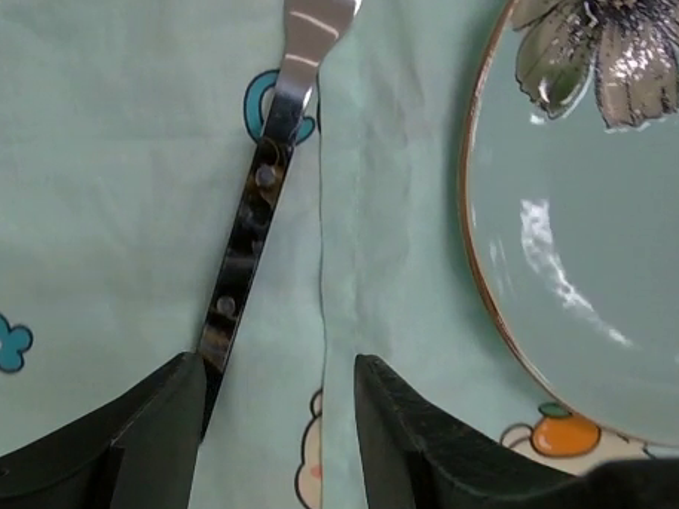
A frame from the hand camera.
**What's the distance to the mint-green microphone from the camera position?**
I can't find the mint-green microphone in this picture.

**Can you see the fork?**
yes

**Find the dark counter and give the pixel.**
I'd need a view that shows the dark counter, and this one doesn't.

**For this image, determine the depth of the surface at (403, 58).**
19.9 cm

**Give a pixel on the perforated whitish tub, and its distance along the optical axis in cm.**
I can't find the perforated whitish tub in this picture.

